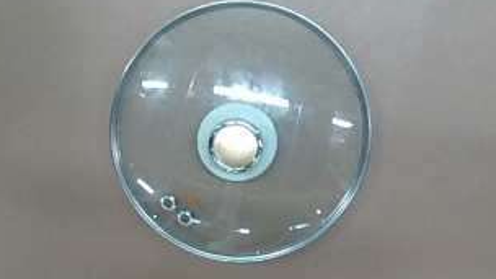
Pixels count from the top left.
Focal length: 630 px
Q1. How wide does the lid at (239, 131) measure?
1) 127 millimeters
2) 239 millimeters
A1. 2

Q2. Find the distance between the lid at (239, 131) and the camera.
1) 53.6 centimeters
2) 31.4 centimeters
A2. 1

